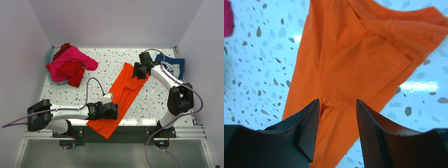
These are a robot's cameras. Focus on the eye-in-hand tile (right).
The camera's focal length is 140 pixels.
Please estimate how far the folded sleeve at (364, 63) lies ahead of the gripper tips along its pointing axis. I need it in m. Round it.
0.11 m
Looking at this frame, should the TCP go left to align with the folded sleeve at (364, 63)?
No
